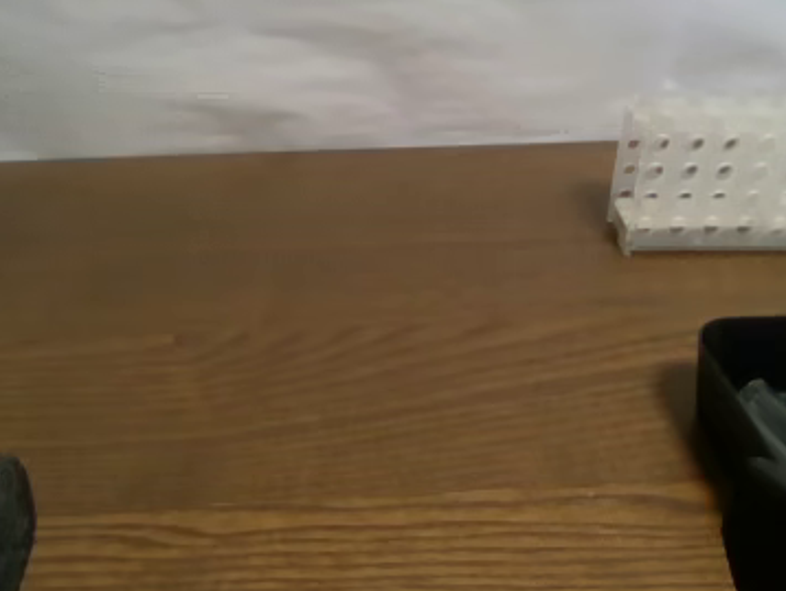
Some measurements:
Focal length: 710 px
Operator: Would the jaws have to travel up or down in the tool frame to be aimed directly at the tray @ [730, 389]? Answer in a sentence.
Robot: To aim directly at the tray @ [730, 389], the end effector must shift, in its own frame, down.
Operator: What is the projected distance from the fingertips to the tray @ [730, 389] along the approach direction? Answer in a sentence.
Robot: The gripper's remaining advance to be level with the tray @ [730, 389] is 18.9 centimetres.
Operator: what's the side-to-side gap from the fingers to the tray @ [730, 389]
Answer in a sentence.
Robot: The side-to-side move that centers the gripper on the tray @ [730, 389] is 14.5 centimetres right.
